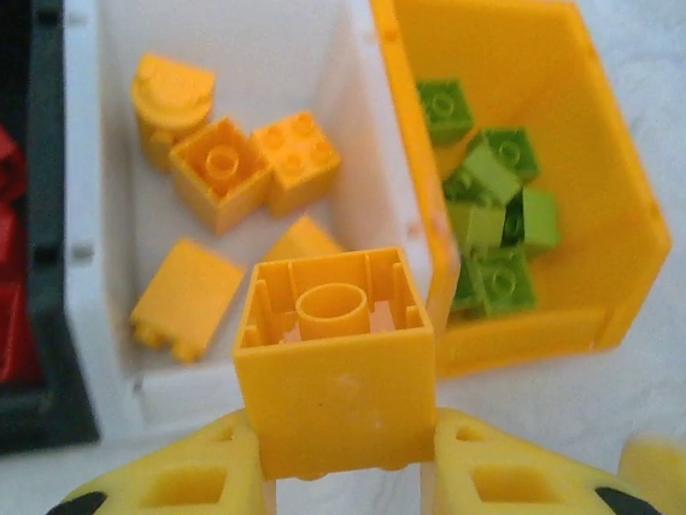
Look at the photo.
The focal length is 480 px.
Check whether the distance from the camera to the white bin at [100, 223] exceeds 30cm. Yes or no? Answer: no
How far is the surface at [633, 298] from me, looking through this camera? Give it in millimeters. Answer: It's about 223mm away.
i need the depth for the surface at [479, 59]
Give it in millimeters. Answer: I'd estimate 260mm.
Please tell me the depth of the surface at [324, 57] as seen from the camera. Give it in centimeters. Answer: Its depth is about 23.8cm.
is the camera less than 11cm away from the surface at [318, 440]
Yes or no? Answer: yes
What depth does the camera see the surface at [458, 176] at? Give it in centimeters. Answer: Roughly 25.0cm.
